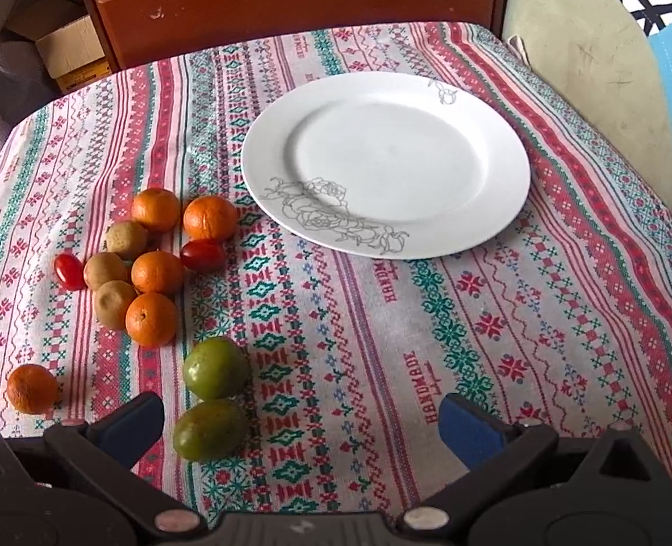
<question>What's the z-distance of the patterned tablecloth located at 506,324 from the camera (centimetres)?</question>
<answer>Around 22.0 cm</answer>
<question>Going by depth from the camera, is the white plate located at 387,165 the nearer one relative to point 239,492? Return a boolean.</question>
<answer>False</answer>
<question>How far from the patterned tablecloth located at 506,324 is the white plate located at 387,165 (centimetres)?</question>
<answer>Around 13.8 cm</answer>
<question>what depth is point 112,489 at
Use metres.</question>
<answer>Around 0.058 m</answer>
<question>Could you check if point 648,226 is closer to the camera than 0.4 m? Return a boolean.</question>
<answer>True</answer>
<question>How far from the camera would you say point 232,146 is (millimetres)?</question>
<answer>Around 314 mm</answer>
